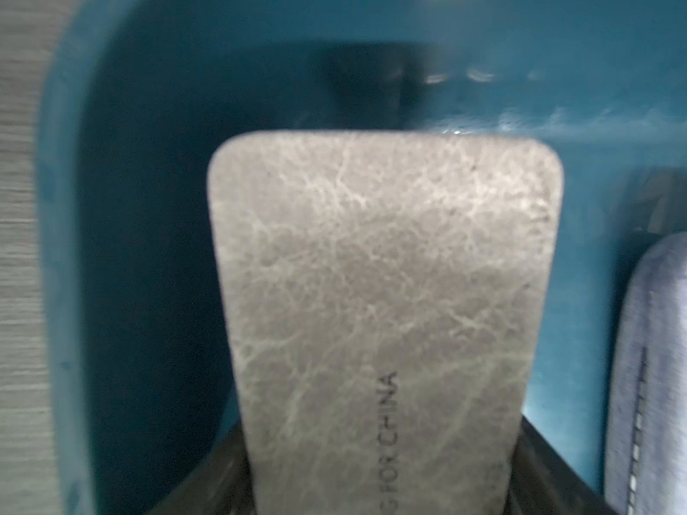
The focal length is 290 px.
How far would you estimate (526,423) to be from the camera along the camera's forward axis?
7.4 centimetres

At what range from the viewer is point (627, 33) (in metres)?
0.068

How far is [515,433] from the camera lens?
0.211 feet

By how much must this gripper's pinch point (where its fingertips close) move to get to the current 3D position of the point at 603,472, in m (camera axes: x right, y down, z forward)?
(0.110, 0.046, 0.028)

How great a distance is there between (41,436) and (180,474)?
0.339 ft

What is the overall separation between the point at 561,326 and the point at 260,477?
12.6 centimetres

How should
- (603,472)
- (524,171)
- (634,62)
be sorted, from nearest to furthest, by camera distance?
(524,171), (634,62), (603,472)

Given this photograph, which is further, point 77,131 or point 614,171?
point 614,171

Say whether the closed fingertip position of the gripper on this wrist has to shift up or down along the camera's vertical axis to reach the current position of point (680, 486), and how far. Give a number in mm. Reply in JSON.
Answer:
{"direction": "down", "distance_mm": 25}

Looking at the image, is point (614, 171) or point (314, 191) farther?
point (614, 171)

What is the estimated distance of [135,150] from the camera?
64 millimetres

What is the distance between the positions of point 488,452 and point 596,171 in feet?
0.363

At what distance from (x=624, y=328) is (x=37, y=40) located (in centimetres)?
26.7

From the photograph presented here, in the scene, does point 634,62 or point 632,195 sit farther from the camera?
point 632,195

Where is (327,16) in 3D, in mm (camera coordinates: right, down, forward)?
(-3, -51, 65)

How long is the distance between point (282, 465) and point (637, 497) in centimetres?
14.2

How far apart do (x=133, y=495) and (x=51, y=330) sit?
0.041 meters

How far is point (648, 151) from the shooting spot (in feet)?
0.335

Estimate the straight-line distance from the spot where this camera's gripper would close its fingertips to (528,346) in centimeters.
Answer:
5.6

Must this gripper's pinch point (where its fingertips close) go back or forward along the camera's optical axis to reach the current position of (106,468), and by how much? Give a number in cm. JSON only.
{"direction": "back", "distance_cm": 3.1}

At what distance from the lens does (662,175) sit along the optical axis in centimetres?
10.4

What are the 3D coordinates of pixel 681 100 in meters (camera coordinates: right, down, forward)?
(0.123, -0.054, 0.090)

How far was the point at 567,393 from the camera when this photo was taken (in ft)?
0.399

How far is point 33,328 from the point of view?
139 millimetres

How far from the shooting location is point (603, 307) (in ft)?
0.379

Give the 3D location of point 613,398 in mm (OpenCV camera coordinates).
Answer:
(120, 59, 117)

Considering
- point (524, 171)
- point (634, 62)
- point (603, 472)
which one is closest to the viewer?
point (524, 171)
